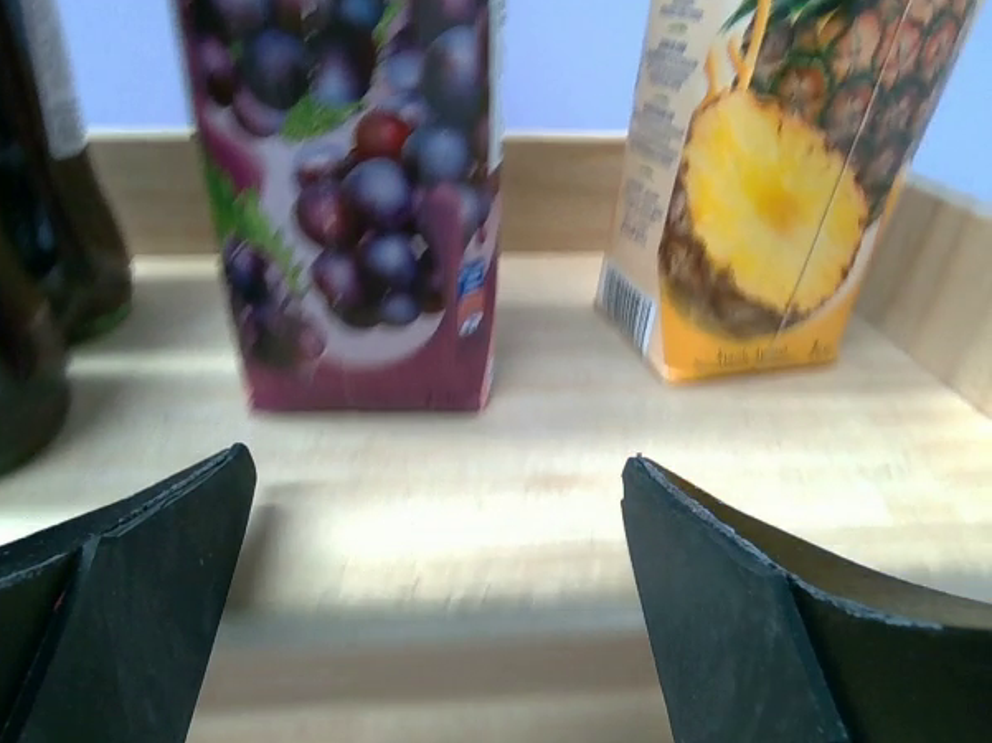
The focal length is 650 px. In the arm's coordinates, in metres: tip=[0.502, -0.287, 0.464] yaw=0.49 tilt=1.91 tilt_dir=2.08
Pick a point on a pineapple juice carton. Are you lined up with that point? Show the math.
Pineapple juice carton: pixel (769, 172)
Spot straight below the gripper: (433, 523)
Gap right in the image ≈ 0.088 m
Gap up in the image ≈ 0.065 m
Image right, in the arm's axes = (cos(yaw), sin(yaw)) = (cos(0.49), sin(0.49)) = (0.882, 0.471)
Image up, in the arm's axes = (-sin(yaw), cos(yaw)) = (-0.471, 0.882)
Move = gap right × image right + gap up × image up = 0.088 × (0.882, 0.471) + 0.065 × (-0.471, 0.882) = (0.047, 0.099) m
Goal = tip + move = (0.502, -0.287) + (0.047, 0.099) = (0.549, -0.188) m
Length of the move = √(0.047² + 0.099²) = 0.110 m
Lined up (within 0.02 m)? 0.110 ≥ 0.02, so no
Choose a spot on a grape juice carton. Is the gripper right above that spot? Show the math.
Grape juice carton: pixel (357, 205)
Spot straight below the gripper: (433, 523)
Gap right in the image ≈ -0.021 m
Gap up in the image ≈ 0.036 m
Image right, in the arm's axes = (cos(yaw), sin(yaw)) = (cos(0.49), sin(0.49)) = (0.882, 0.471)
Image up, in the arm's axes = (-sin(yaw), cos(yaw)) = (-0.471, 0.882)
Move = gap right × image right + gap up × image up = -0.021 × (0.882, 0.471) + 0.036 × (-0.471, 0.882) = (-0.035, 0.022) m
Goal = tip + move = (0.502, -0.287) + (-0.035, 0.022) = (0.467, -0.265) m
Length of the move = √((-0.035)² + 0.022²) = 0.041 m
Lined up (within 0.02 m)? 0.041 ≥ 0.02, so no
